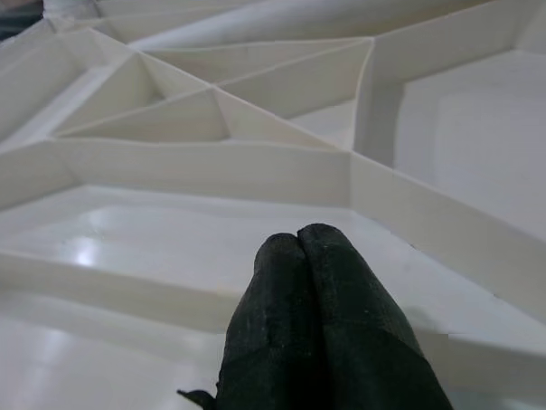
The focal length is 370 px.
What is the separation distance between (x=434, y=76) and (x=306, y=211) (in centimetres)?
14.4

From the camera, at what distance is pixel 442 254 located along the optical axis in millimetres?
142

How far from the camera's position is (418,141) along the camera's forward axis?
0.664ft

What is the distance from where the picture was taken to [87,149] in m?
0.202

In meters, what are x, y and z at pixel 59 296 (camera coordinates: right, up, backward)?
(-0.097, -0.041, -0.167)

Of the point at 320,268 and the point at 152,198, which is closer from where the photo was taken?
the point at 320,268

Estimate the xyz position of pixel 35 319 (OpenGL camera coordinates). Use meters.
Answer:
(-0.104, -0.050, -0.162)

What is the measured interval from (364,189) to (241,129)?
0.306 ft

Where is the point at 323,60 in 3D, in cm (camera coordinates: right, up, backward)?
(3.1, 8.9, -22.4)

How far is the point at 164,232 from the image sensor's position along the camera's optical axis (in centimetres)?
18.3

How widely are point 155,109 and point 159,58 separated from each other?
0.086 metres

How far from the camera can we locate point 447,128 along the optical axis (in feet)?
0.677

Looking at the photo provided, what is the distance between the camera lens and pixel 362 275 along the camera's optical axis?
0.234ft

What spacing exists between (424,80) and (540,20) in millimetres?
79

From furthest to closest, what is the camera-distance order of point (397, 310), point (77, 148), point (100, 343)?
point (77, 148)
point (100, 343)
point (397, 310)

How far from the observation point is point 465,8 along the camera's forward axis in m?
0.231

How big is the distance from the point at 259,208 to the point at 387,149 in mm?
77

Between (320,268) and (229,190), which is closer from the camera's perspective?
(320,268)

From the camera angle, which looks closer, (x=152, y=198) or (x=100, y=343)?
(x=100, y=343)

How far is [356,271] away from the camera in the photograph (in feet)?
0.236

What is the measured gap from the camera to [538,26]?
235 millimetres

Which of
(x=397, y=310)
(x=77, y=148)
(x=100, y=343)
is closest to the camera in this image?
(x=397, y=310)

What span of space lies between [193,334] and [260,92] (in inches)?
5.78
